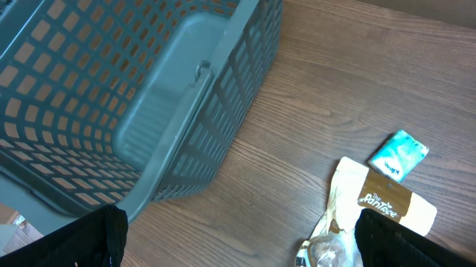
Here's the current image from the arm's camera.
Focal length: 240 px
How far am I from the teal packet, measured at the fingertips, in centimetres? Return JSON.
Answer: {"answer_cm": 38.2}
